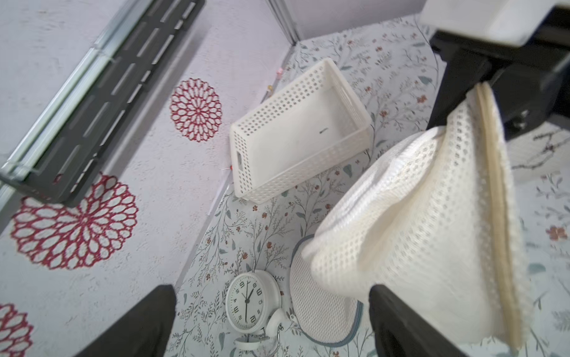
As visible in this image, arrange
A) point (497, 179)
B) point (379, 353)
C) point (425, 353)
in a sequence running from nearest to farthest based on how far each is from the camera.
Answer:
point (425, 353) < point (379, 353) < point (497, 179)

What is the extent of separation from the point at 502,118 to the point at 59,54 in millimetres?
616

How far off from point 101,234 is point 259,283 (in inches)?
15.48

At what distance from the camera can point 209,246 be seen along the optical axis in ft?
1.941

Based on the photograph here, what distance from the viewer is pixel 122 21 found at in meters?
0.397

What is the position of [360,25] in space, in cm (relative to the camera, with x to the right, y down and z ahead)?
(24.4, -46.8, 69.6)

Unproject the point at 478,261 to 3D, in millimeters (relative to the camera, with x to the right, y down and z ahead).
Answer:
(113, 45, 129)

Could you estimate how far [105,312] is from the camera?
1.694ft

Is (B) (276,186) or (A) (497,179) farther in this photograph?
(B) (276,186)

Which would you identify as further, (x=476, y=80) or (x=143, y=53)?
(x=143, y=53)

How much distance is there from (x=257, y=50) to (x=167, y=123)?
1.291ft

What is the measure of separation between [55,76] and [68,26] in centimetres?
9.1

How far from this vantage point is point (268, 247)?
50.5 centimetres

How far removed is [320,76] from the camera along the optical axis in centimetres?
58.8

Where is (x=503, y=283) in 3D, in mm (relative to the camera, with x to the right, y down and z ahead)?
(117, 53, 120)

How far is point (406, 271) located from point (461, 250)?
3.2 cm

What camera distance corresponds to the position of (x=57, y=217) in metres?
0.413

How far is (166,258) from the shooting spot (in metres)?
0.602

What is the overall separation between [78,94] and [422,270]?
55.1 cm

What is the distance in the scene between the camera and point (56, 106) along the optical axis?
13.74 inches

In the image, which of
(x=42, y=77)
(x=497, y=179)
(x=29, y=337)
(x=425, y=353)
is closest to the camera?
(x=425, y=353)

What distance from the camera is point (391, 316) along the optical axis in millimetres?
81

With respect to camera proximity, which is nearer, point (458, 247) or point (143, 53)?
point (458, 247)
